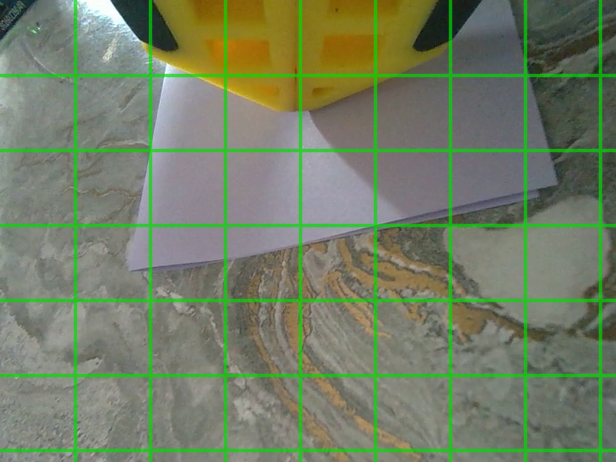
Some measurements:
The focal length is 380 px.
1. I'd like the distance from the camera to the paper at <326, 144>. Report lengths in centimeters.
8.2 cm
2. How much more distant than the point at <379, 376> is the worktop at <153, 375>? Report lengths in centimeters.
3.1 cm
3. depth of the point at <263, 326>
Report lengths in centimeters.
7.8 cm
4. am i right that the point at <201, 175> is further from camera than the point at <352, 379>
Yes
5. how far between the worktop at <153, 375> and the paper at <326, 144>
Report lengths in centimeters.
6.9 cm
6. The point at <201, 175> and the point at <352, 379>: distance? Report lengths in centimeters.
6.8 cm
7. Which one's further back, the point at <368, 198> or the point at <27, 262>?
The point at <27, 262>
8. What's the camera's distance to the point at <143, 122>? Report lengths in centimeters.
13.7 cm
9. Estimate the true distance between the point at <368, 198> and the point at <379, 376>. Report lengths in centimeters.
3.1 cm
